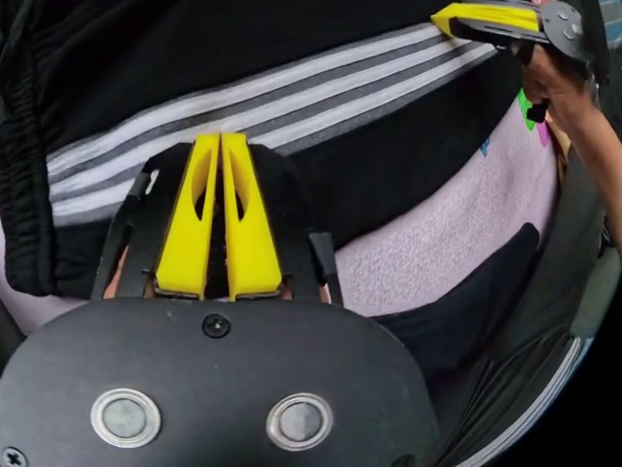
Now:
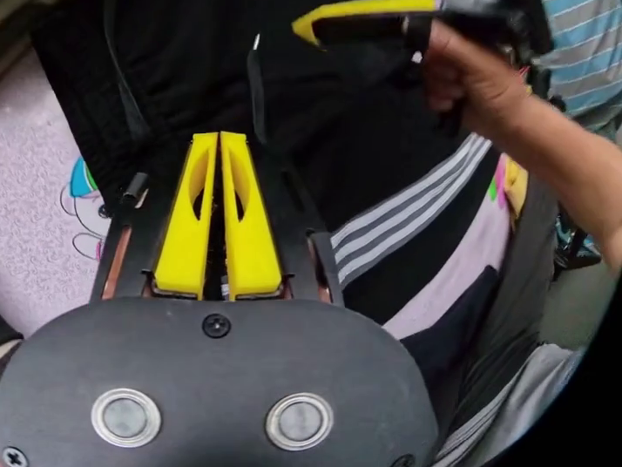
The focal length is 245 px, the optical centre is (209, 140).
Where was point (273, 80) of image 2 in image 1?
out of view
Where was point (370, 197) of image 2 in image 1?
[256, 73]
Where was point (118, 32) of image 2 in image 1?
out of view
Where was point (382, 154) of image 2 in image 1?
[281, 20]
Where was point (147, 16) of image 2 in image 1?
out of view
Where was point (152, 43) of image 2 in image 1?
out of view
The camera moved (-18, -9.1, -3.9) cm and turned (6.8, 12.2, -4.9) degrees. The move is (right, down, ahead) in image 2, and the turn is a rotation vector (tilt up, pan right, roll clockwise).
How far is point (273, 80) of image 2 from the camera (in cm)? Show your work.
In image 1: out of view, so can't triangulate
Depth by eye ≈ 23.8 cm
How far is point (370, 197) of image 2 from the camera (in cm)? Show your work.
In image 1: (256, 73)
Lens distortion: too large to triangulate
Depth by eye ≈ 23.4 cm
